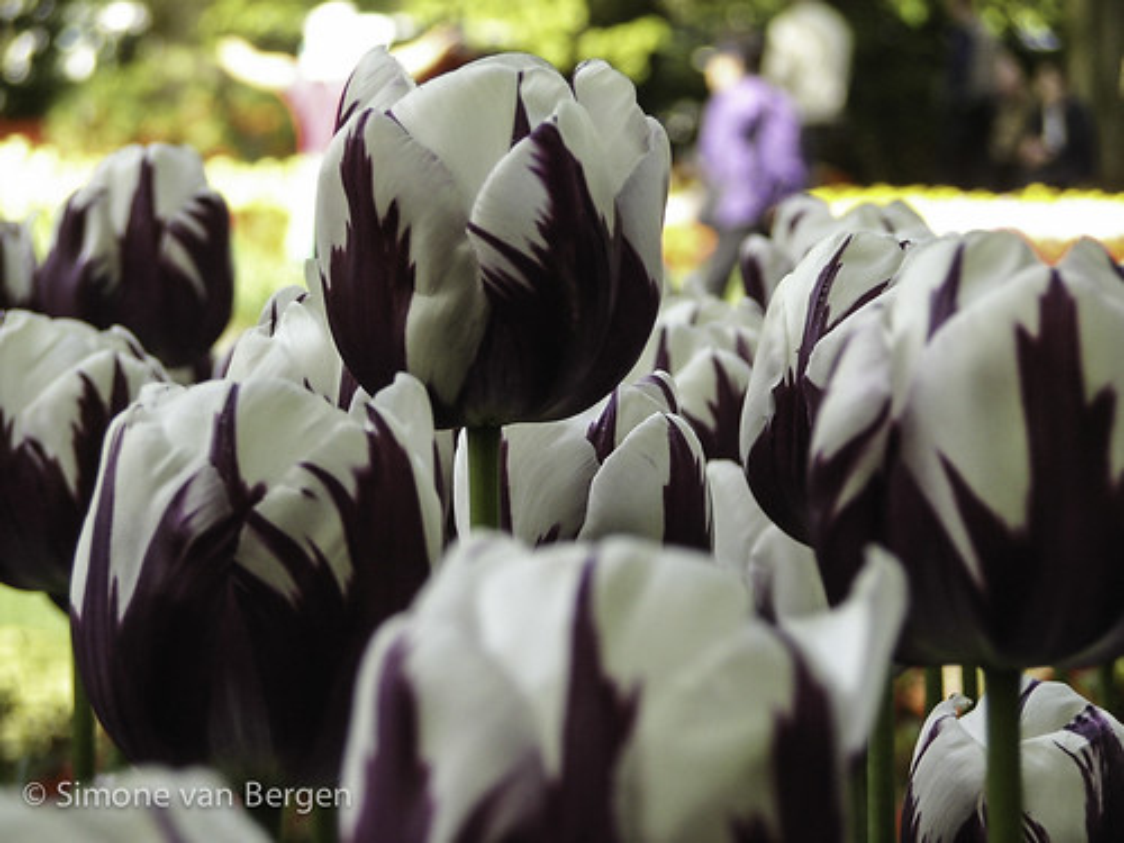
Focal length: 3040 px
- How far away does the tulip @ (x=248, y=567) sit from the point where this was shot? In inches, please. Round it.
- Roughly 19 in.
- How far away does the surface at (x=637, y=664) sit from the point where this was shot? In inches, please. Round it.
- Roughly 17 in.
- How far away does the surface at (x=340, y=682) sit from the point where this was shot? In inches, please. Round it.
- Roughly 18 in.
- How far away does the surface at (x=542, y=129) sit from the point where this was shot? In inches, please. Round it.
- Roughly 19 in.
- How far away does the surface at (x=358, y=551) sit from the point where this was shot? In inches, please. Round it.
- Roughly 18 in.
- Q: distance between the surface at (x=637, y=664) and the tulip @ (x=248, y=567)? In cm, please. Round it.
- It's about 7 cm.
